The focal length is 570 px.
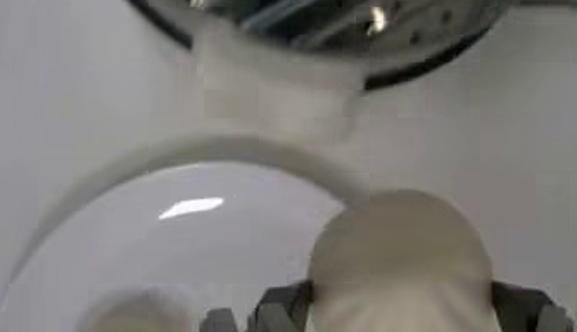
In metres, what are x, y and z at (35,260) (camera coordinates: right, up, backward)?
(-0.174, -0.066, -0.431)

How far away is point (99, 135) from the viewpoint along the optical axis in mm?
470

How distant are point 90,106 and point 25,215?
9.4 cm

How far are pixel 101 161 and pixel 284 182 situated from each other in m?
0.142

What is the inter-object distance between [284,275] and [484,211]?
184mm

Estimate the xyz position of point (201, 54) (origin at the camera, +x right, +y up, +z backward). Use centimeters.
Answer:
(-4.1, 5.4, -28.8)

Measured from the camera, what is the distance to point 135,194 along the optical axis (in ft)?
1.459

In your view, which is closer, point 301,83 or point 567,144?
point 301,83

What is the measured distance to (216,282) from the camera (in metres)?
0.459

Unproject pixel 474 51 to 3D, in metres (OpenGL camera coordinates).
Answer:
(0.170, 0.105, -0.505)

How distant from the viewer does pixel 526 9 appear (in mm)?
515

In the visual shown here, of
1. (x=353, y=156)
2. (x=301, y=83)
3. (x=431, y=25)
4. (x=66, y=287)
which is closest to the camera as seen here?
(x=301, y=83)

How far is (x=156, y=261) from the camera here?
45.6cm

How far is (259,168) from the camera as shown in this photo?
1.475 ft

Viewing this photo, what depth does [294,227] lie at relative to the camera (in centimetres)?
46.3

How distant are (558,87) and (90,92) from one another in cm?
40.8

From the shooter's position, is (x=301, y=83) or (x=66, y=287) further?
(x=66, y=287)

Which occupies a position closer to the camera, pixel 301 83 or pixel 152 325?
pixel 301 83

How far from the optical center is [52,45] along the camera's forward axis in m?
0.476

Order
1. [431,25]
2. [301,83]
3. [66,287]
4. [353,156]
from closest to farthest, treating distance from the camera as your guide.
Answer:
[301,83] < [431,25] < [66,287] < [353,156]

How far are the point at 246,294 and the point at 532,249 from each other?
0.255 meters

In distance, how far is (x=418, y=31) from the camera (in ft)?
1.153

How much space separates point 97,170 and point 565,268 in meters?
0.407
